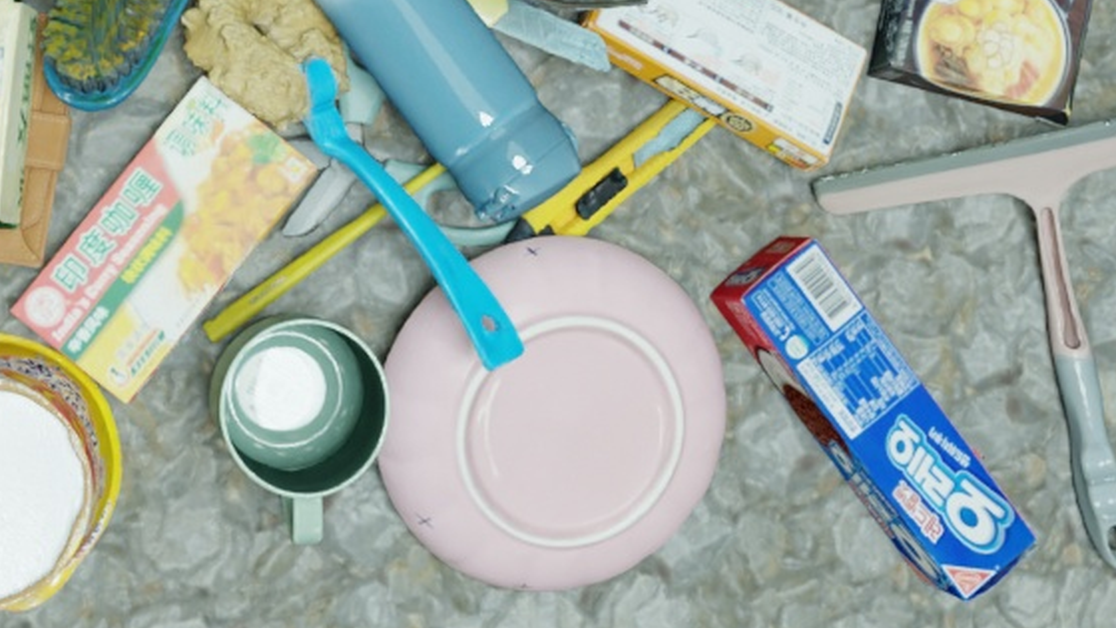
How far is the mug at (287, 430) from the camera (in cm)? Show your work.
Endpoints: (300, 315), (300, 545)
True span ≈ 11.5 cm
Span in the image = 545 − 315 = 230 px
Focal length ≈ 1830 px
Depth = focal length × true span ÷ span in the image = 1830 × 11.5 ÷ 230 = 91.5 cm
